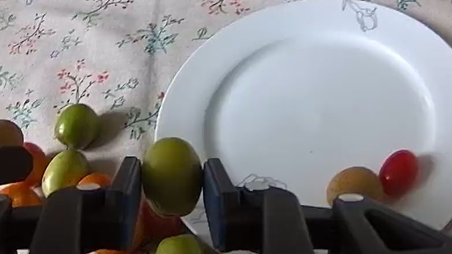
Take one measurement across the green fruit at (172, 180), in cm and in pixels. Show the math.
Physical span ≈ 2.7 cm
Edges: (172, 137), (172, 216)
Span in the image = 216 - 137 = 79 px
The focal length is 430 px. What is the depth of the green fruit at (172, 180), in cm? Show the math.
Depth = focal length × physical span / span in the image = 430 × 2.7 / 79 = 14.7 cm
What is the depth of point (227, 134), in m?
0.267
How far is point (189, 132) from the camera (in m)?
0.270
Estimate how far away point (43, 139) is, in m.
0.316
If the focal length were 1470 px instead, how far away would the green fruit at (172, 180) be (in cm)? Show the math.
Depth = focal length × physical span / span in the image = 1470 × 2.7 / 79 = 50.2 cm
